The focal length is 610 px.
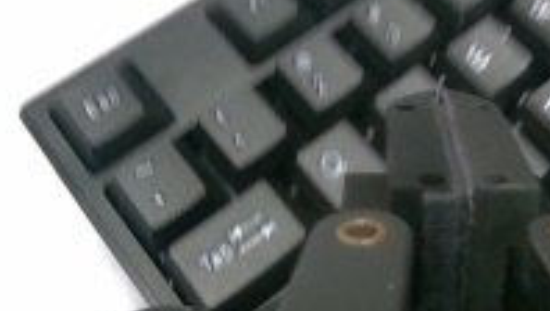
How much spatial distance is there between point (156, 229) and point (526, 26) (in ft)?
0.274

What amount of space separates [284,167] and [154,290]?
3.2 cm

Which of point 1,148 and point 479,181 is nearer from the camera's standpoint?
point 479,181

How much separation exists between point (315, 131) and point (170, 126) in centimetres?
2.9

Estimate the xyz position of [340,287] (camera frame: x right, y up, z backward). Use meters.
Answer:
(0.007, -0.015, -0.067)

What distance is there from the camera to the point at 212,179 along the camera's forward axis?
119 mm

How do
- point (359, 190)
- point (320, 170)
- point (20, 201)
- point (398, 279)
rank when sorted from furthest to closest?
1. point (20, 201)
2. point (320, 170)
3. point (359, 190)
4. point (398, 279)

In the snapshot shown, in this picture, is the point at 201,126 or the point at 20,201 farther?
the point at 20,201

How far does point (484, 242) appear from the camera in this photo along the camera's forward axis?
0.079 metres

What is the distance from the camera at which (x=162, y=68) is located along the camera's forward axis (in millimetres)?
133

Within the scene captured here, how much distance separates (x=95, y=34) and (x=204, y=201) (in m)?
0.068

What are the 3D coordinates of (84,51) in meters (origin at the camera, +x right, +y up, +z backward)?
(-0.045, 0.025, -0.161)

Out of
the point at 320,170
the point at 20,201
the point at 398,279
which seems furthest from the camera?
the point at 20,201

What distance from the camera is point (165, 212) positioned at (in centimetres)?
11.5

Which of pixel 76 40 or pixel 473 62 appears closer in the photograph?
pixel 473 62

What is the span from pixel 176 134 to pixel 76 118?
19 millimetres

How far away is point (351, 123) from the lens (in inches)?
4.77

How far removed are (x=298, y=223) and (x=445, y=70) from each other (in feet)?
0.143

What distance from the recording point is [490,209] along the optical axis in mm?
78

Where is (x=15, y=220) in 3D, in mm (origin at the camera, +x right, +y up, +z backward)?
(-55, -15, -143)

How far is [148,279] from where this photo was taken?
113mm

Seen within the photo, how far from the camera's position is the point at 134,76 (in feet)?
0.435

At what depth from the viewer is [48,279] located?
135mm
